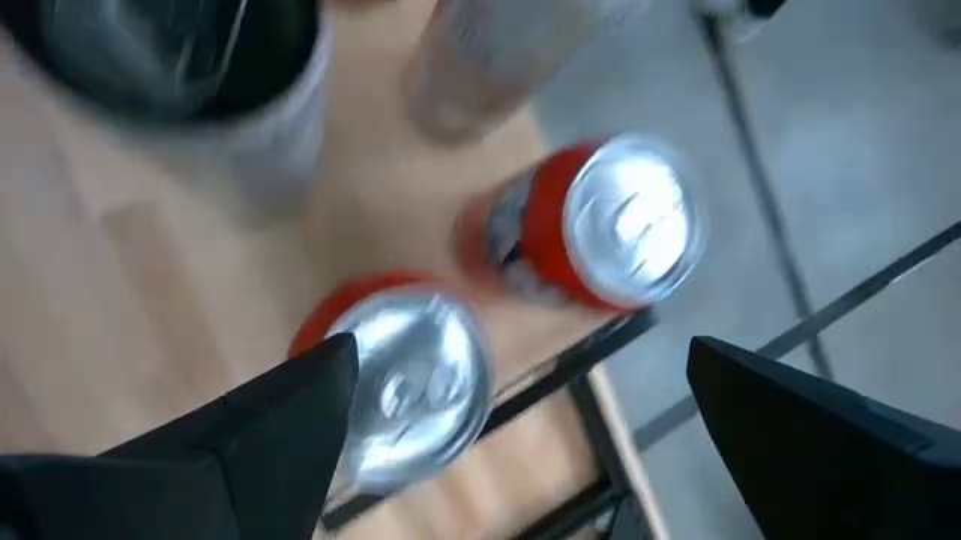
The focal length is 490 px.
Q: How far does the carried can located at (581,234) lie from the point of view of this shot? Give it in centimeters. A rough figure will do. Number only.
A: 16
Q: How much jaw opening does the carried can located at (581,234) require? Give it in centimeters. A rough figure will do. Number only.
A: 5
